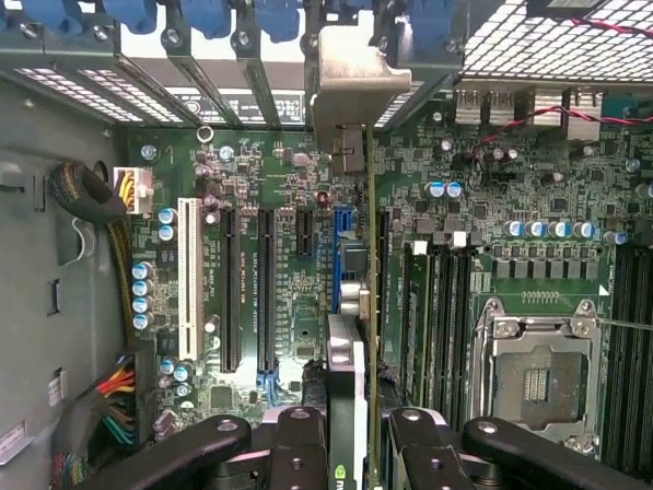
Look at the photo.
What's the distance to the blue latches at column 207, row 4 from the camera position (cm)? I'd say 11.2 cm.
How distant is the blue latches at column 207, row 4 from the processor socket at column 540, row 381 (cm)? Estimated: 25.3 cm.
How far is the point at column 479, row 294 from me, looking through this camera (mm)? 245 mm, roughly.
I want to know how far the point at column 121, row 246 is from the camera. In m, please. The point at column 121, row 246 sits about 0.228 m away.
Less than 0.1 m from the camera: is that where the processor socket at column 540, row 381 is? no
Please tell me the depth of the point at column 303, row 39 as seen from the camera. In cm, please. The camera is 12.6 cm from the point at column 303, row 39.
